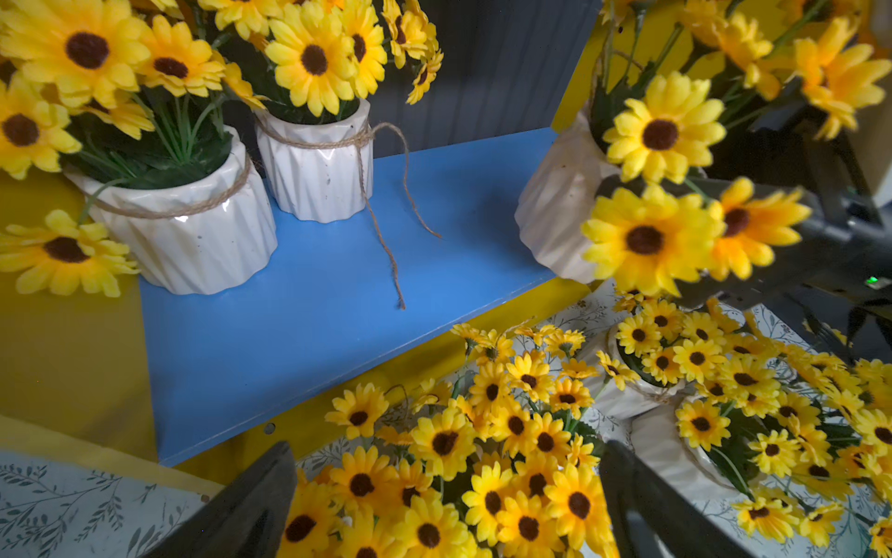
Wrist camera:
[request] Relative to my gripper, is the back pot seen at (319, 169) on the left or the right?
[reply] left
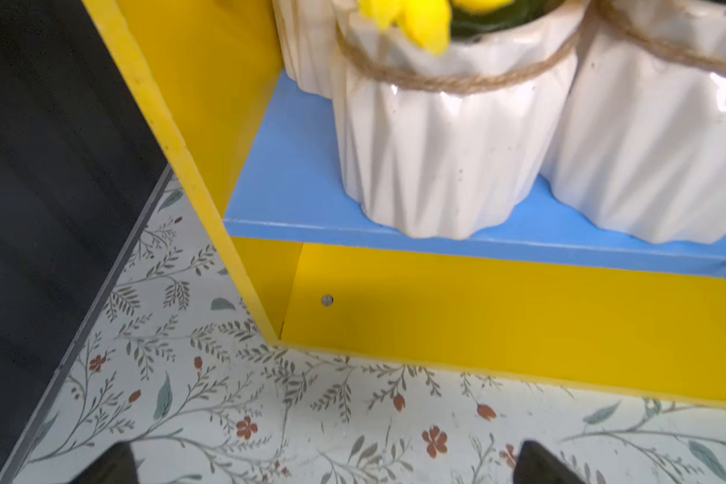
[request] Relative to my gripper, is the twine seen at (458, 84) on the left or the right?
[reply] right
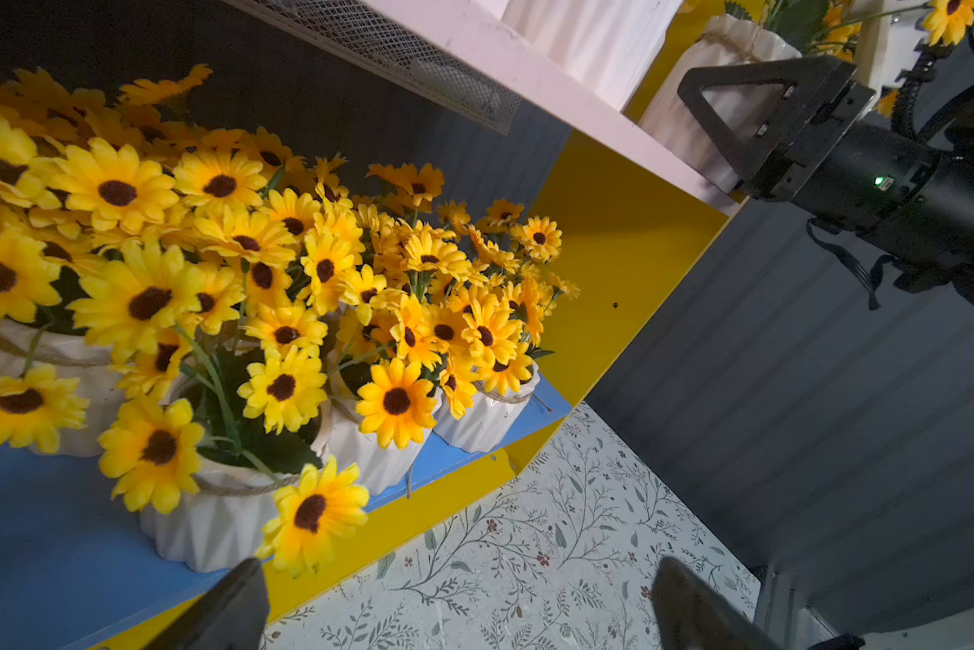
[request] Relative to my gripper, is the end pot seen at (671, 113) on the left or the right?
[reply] right
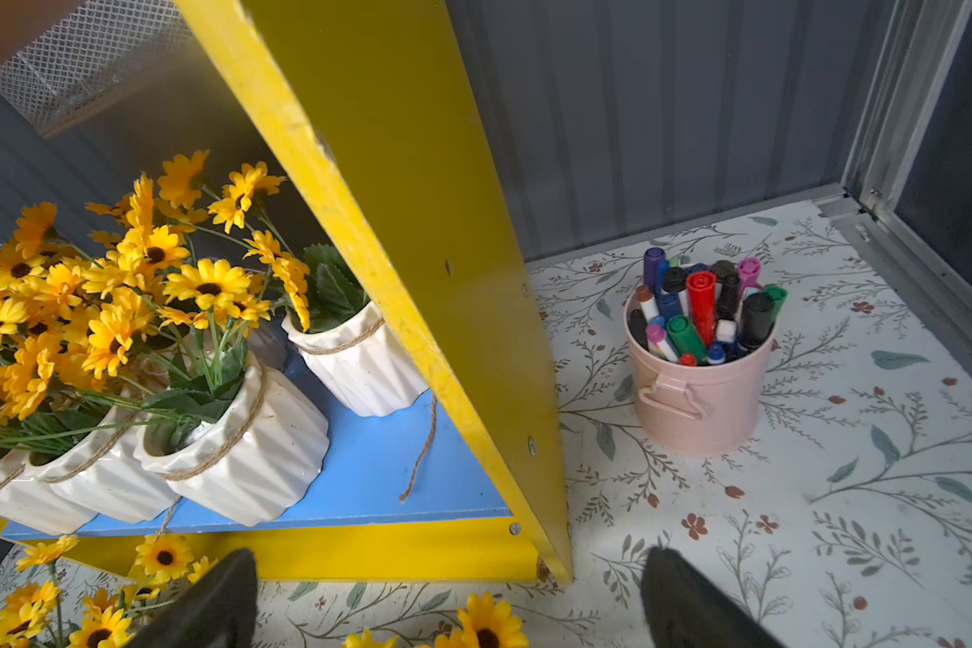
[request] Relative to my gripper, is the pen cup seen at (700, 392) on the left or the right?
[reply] right
